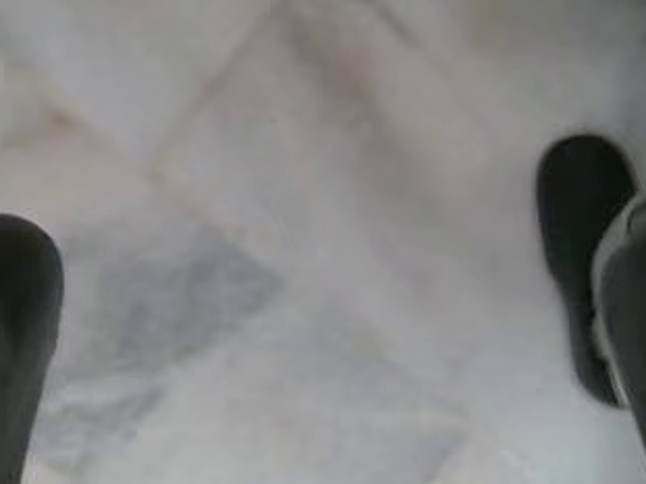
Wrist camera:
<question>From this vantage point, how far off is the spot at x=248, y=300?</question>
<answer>It's roughly 610 millimeters from the lens.</answer>
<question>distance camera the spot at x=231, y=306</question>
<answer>It's about 612 millimeters away.</answer>
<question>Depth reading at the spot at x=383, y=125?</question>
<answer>Around 587 millimeters.</answer>
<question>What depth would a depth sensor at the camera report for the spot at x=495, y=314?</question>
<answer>Roughly 595 millimeters.</answer>
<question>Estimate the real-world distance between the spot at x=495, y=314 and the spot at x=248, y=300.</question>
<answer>I'd say 174 millimeters.</answer>
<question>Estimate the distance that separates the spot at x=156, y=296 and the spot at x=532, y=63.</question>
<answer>roughly 310 millimeters</answer>
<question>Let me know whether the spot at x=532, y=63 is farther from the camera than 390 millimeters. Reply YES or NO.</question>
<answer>YES.</answer>
